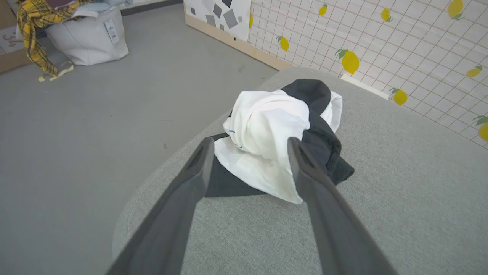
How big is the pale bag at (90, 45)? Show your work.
Physical span ≈ 23.3 cm
Edge pixels: (82, 19), (96, 63)
Span in the image = √((96 − 82)² + (63 − 19)²) = 46 px
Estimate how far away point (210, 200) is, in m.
0.225
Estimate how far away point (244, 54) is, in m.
1.230
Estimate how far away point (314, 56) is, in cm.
95.4
